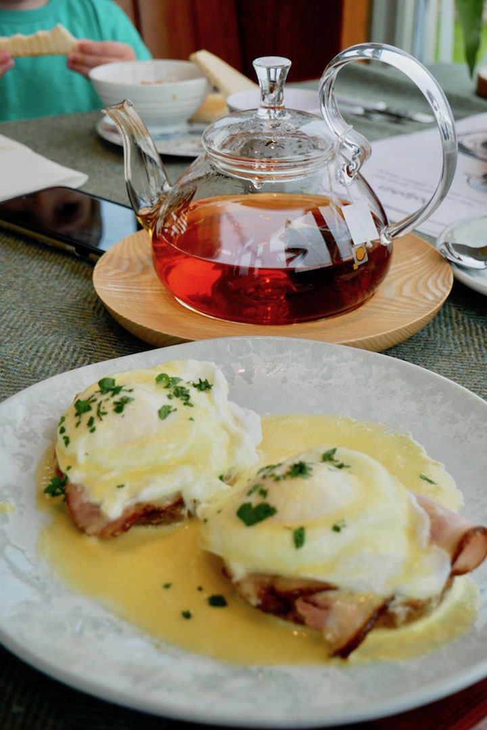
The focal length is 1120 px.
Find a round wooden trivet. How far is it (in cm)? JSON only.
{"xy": [356, 327], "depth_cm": 66.4}
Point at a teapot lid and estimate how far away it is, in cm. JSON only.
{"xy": [269, 130], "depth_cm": 67.1}
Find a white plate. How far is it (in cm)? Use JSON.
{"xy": [161, 140], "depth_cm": 101.4}
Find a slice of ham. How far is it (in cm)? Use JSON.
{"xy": [126, 520], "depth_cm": 51.2}
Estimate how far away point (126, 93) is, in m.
0.995
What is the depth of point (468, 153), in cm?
103.0
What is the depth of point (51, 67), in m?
1.320
